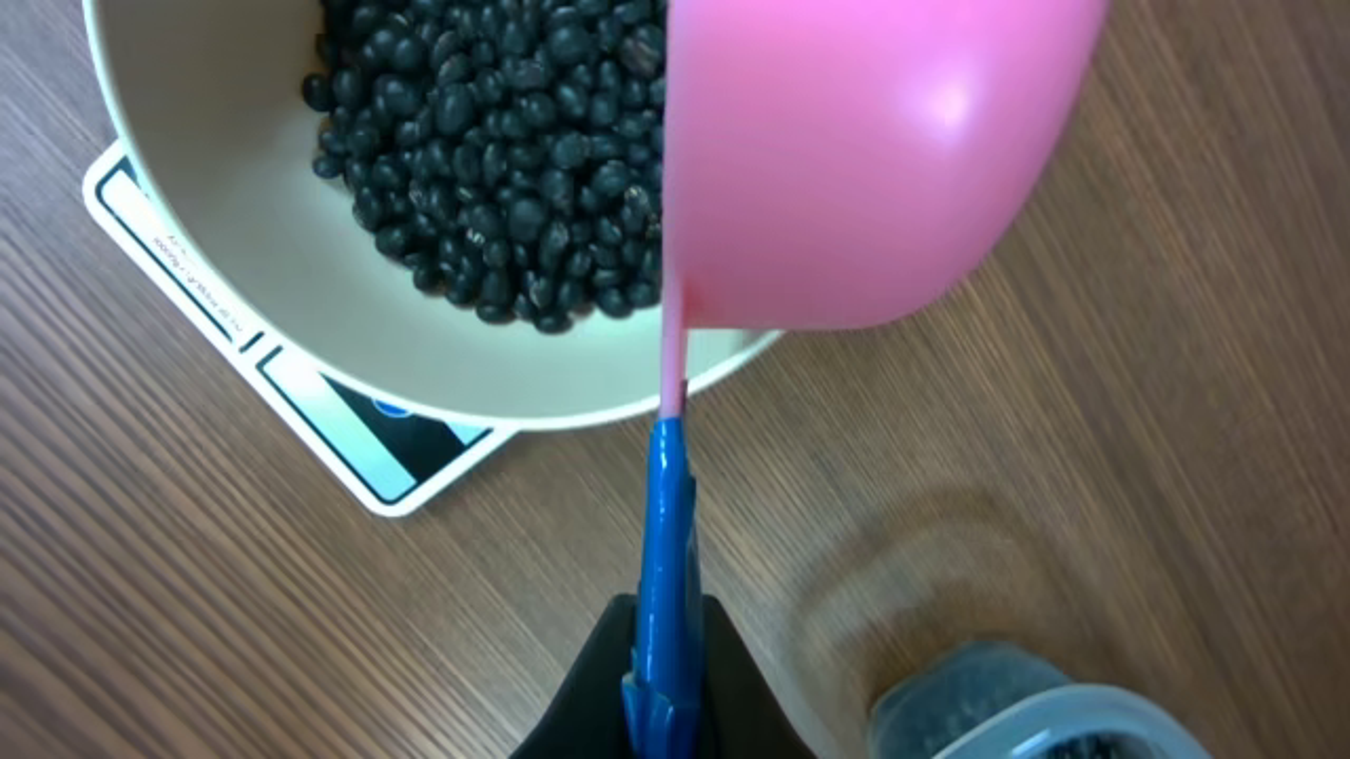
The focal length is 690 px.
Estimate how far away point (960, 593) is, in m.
0.287
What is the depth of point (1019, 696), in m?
0.241
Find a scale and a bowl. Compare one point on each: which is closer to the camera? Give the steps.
Scale: at (395, 454), depth: about 24.0 cm
Bowl: at (203, 62), depth: about 15.6 cm
Compare the depths: 15.6 < 24.0
Closer to the camera: bowl
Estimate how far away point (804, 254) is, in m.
0.087
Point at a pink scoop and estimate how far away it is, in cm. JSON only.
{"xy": [870, 112], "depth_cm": 7.7}
